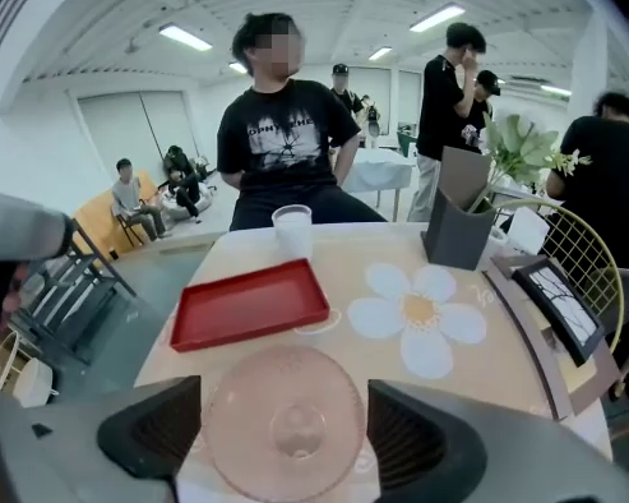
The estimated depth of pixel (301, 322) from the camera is 20.5 cm.
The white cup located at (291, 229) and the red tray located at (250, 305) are 11.6 cm apart.
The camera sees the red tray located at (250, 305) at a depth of 23.3 cm.
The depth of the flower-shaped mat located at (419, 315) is 21.4 cm.
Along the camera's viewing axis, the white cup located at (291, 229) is 25.9 cm out.
